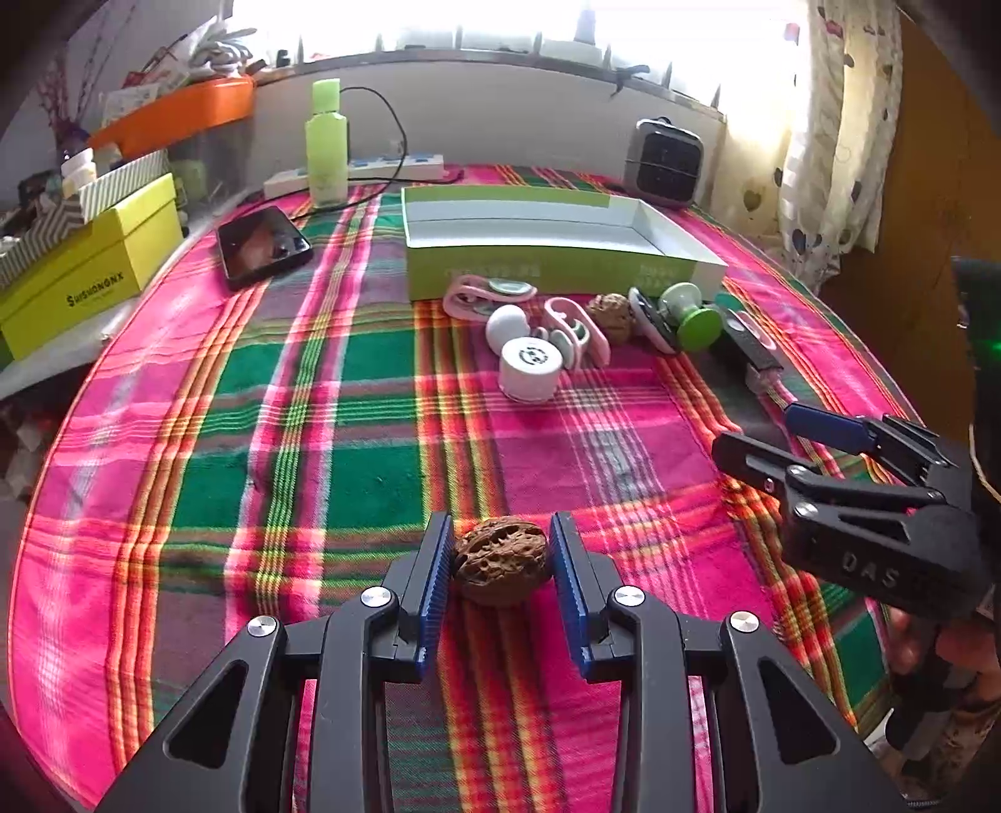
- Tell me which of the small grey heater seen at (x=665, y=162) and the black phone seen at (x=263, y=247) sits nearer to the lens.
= black phone
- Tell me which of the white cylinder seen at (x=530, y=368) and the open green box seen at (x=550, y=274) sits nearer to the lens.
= white cylinder
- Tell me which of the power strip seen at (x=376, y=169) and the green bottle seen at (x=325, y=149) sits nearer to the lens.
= green bottle
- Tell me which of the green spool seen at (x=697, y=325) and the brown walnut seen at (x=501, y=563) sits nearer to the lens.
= brown walnut
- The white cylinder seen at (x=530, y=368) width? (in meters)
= 0.028
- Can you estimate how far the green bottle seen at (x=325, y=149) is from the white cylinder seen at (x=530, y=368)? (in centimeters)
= 36.2
